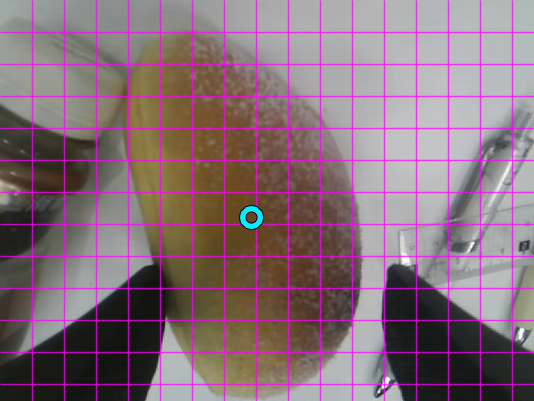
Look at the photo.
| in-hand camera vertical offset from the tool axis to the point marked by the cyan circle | up by 3 cm |
